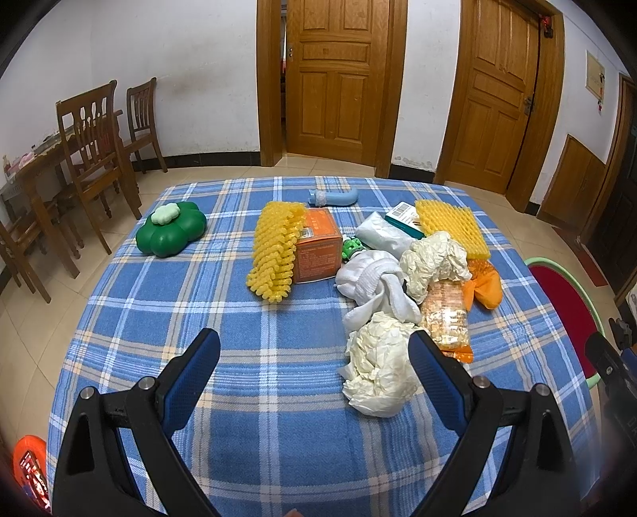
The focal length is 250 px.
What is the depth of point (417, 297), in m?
0.181
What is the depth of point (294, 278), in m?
0.218
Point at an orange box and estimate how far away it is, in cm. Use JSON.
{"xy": [319, 253], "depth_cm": 20.2}
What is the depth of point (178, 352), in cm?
16.6
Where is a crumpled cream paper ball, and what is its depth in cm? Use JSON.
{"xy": [378, 372], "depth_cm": 12.8}
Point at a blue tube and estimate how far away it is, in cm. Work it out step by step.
Pixel: (335, 197)
Endpoints: (309, 198), (358, 197)
Size in pixels = sqrt((358 - 309)**2 + (198 - 197)**2) = 49 px
Physical size ~ 6.7 cm
Depth = focal length * physical size / size in pixels = 250 * 6.7 / 49 = 34.2 cm
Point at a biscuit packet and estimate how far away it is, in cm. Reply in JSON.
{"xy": [446, 318], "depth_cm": 17.0}
